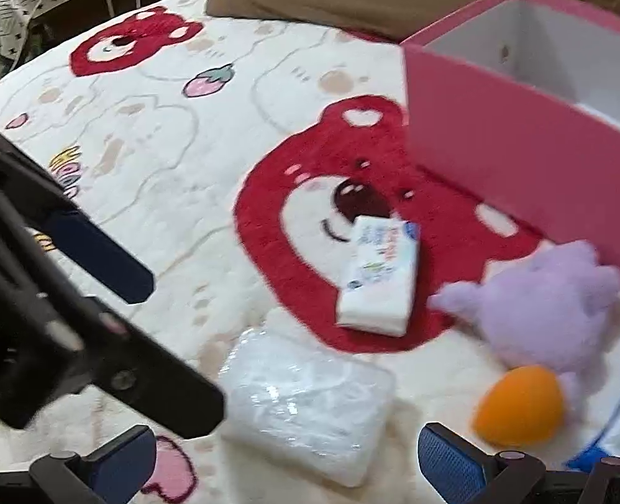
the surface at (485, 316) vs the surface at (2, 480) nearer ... surface at (2, 480)
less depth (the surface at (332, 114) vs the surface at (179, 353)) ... surface at (179, 353)
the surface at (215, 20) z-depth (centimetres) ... 66.0
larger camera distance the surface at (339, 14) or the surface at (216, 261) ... surface at (339, 14)
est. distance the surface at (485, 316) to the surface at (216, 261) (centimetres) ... 18.0
